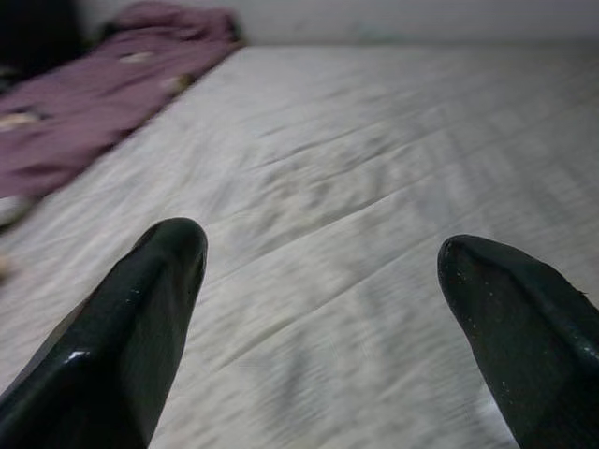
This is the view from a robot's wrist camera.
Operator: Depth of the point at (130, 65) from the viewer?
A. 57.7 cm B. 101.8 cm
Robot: B.
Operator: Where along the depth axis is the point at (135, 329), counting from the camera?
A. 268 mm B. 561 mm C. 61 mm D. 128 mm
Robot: C.
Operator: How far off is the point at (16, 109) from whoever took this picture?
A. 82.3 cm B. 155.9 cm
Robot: A.
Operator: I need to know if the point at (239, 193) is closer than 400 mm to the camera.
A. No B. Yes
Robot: A.
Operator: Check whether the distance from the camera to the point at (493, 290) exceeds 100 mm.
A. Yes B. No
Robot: B.
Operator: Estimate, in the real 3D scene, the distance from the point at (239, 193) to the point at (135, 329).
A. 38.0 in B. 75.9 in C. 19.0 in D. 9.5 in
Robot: C.
